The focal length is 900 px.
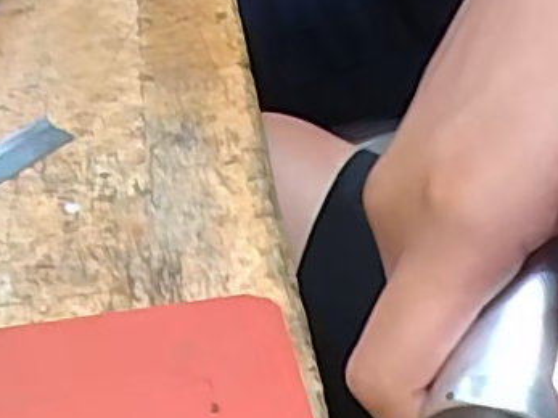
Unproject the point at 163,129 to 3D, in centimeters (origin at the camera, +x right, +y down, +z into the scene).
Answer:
(-4.5, -3.1, 35.0)

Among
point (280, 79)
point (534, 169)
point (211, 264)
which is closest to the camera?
point (534, 169)

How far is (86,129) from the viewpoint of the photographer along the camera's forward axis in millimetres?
349

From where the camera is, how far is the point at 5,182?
32.3 cm

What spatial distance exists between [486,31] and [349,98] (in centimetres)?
61.6

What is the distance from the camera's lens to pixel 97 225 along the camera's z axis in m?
0.305

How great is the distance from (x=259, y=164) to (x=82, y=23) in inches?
5.40

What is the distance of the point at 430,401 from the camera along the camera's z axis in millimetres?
215

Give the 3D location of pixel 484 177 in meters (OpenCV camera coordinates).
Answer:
(0.049, -0.007, 0.213)

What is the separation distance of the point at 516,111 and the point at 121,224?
14.5cm

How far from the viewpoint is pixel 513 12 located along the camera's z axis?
23.4 centimetres

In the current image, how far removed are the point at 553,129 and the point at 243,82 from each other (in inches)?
7.43

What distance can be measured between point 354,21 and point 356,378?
1.924 feet

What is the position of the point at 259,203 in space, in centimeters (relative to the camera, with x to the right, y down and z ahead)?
(-0.7, -0.2, 31.6)

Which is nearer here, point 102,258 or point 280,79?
point 102,258

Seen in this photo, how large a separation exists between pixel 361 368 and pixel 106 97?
0.194m

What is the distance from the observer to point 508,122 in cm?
21.5

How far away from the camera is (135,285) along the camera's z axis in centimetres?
28.3

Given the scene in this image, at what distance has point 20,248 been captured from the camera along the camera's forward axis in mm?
295

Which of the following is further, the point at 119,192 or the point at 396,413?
the point at 119,192

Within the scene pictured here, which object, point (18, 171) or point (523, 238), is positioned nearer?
point (523, 238)

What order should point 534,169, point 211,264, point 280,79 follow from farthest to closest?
point 280,79 → point 211,264 → point 534,169

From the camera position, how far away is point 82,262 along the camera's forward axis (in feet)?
0.952
